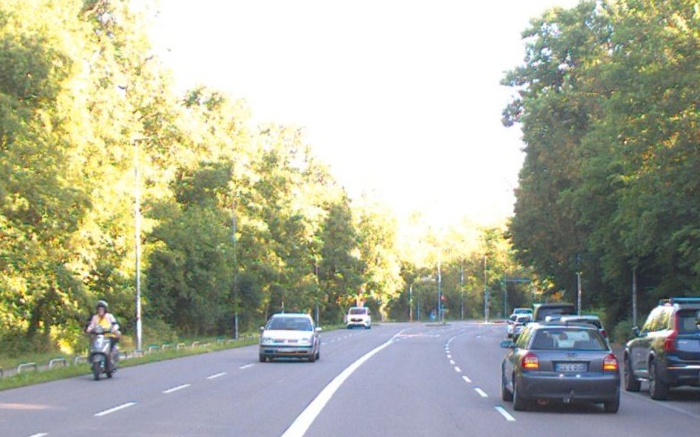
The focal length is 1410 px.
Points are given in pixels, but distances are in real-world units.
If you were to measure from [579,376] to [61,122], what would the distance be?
32.7 metres

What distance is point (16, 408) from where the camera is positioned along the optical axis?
2139cm

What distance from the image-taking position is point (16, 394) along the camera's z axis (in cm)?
2502

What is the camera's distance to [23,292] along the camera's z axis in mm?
53966

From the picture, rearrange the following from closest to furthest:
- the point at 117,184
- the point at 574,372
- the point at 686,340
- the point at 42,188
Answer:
the point at 574,372 → the point at 686,340 → the point at 42,188 → the point at 117,184

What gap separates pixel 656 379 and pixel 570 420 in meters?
6.32

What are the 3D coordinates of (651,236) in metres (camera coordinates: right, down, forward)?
(9.43, 0.51, 43.51)

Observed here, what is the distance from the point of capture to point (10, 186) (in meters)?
44.3

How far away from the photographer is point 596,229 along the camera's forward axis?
187ft

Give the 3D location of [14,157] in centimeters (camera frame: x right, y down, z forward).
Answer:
(-1038, -175, 4431)

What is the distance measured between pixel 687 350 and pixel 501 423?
7.12 metres

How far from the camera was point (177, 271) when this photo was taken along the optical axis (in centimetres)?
7284

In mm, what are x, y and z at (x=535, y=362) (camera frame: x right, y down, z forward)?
(2847, 2099, 21330)

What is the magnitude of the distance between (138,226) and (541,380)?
134ft

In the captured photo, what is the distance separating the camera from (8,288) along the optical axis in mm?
45448

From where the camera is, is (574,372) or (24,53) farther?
(24,53)

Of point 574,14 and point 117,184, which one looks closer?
point 117,184

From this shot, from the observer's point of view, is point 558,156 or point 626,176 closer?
point 626,176

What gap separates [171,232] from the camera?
73546mm

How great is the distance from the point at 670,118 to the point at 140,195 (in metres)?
30.5

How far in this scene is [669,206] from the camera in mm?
42458

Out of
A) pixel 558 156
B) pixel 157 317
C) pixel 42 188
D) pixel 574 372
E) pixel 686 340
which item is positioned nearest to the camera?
pixel 574 372

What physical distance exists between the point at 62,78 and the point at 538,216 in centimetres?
2650
